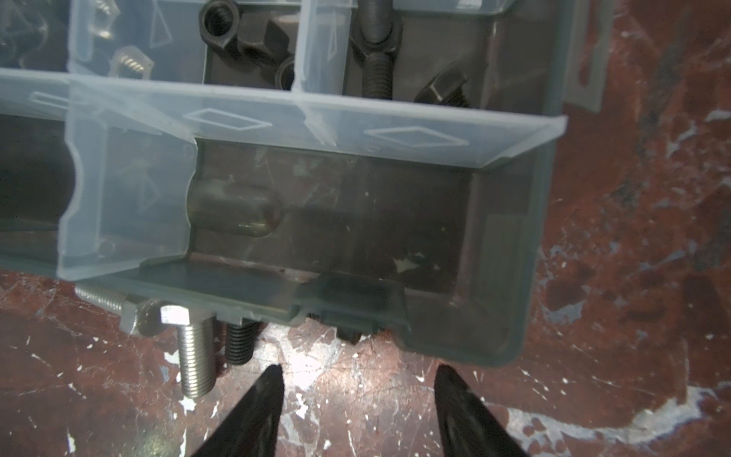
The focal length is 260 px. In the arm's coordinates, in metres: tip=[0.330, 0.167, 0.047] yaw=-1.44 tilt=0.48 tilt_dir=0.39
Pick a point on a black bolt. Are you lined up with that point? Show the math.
Black bolt: at (240, 334)
Spot straight below the gripper: (363, 335)
Gap right in the picture: about -0.058 m
Gap up in the picture: about 0.004 m
Picture right, in the arm's axes = (cos(yaw), sin(yaw)) = (cos(-1.44), sin(-1.44)) = (0.130, -0.991)
Picture up, in the arm's axes = (-sin(yaw), cos(yaw)) = (0.991, 0.130)
Move = gap right * picture right + gap up * picture up = -0.058 * (0.130, -0.991) + 0.004 * (0.991, 0.130) = (-0.004, 0.058) m
Target = tip + move = (0.330, 0.167) + (-0.004, 0.058) = (0.326, 0.225) m
Distance to move = sqrt((-0.004)^2 + 0.058^2) = 0.058 m
Lined up (within 0.02 m)? 0.058 >= 0.02, so no
